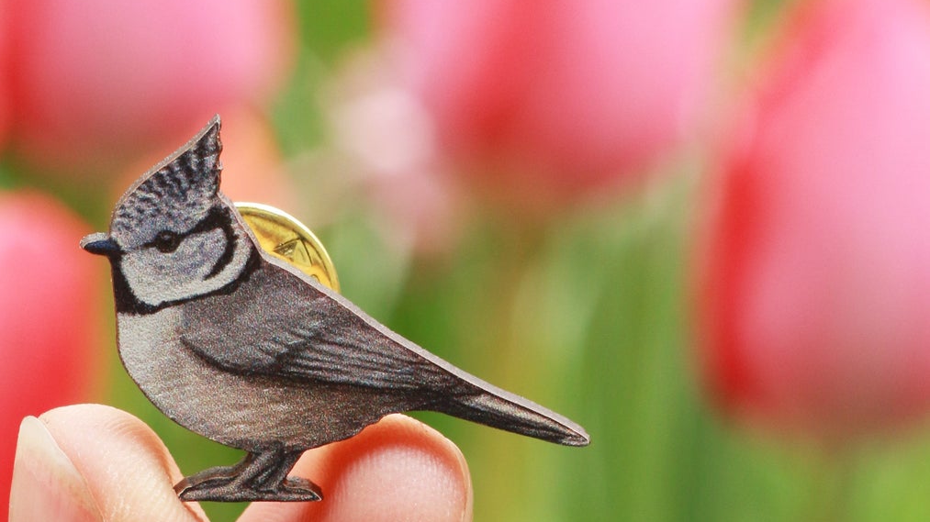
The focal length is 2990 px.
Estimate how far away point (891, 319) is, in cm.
33.9
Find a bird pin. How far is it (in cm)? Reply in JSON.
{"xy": [263, 338], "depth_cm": 22.9}
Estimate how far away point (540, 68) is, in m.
0.341
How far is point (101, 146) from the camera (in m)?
0.397
